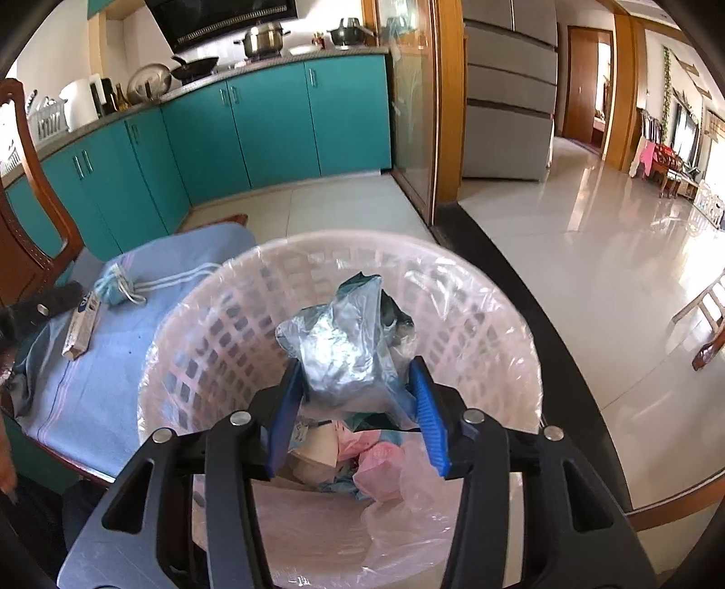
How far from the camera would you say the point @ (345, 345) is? 4.2 inches
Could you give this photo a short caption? Gripper holding crumpled wrapper over a bin
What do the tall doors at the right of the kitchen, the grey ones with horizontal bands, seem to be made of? They look like metal, or panels with a metallic grey finish.
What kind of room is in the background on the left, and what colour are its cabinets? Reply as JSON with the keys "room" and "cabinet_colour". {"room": "kitchen", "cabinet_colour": "teal"}
